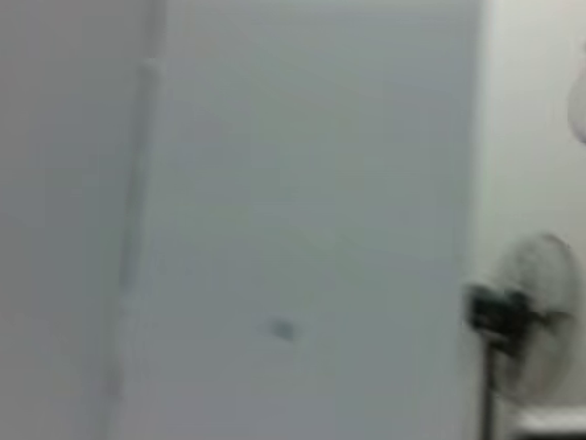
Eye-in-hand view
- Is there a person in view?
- No, nobody is in view.
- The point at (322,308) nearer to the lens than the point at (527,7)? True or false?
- True.
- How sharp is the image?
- Blurry and out of focus.
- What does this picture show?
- It shows a plain, pale grey panel-like surface with a dark spot on it, next to a lighter wall and a fan on a dark pole at the right.
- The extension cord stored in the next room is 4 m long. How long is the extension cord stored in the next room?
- The extension cord is 4 m long.
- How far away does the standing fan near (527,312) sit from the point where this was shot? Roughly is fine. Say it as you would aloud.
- Seven feet.
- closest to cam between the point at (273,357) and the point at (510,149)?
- The point at (273,357).
